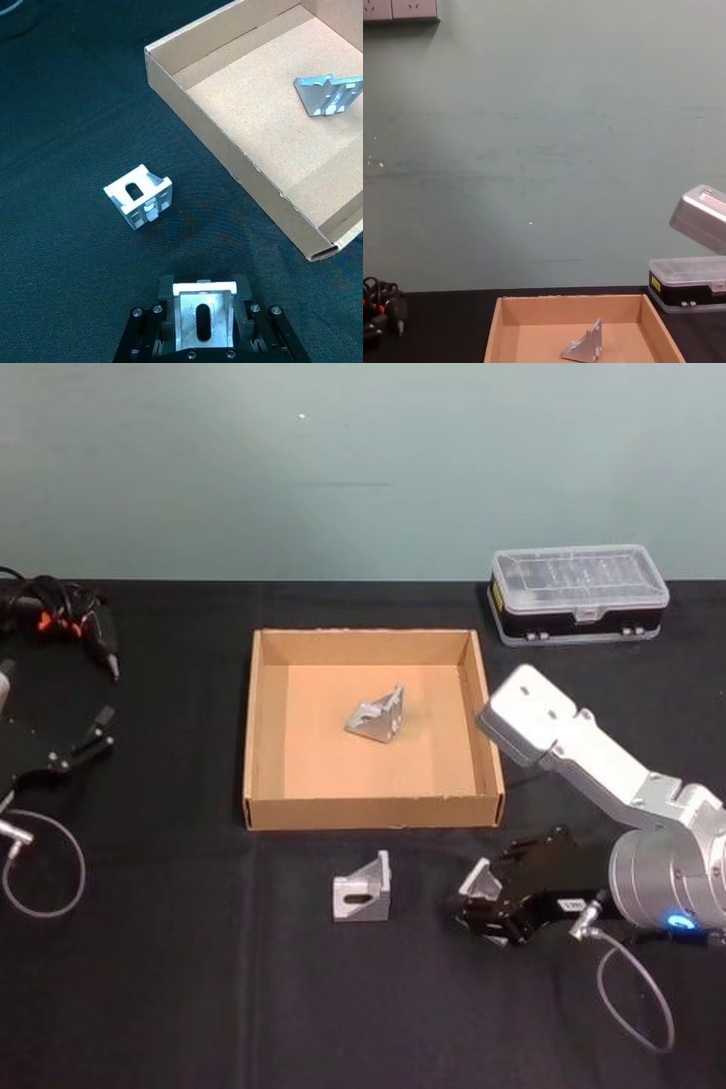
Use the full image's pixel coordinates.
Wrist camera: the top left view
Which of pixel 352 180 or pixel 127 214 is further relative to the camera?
pixel 352 180

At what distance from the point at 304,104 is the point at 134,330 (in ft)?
0.75

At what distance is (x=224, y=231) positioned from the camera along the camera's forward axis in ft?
0.71

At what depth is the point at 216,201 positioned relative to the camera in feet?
0.74

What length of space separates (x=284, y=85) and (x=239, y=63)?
4.6 cm

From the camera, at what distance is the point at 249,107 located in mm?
260

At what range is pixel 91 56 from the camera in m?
0.28

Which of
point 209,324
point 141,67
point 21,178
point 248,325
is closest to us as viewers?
point 248,325

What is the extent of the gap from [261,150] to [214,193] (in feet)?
0.18

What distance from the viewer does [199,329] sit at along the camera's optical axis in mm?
153

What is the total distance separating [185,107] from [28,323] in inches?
7.27

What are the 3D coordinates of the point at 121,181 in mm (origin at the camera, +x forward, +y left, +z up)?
(221, 44, 0)

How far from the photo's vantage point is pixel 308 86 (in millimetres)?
251

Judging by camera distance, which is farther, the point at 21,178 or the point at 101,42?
the point at 101,42

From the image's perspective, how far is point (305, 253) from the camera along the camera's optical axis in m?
0.21

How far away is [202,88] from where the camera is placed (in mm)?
266

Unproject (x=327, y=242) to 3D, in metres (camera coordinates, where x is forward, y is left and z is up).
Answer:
(0.178, -0.088, -0.037)
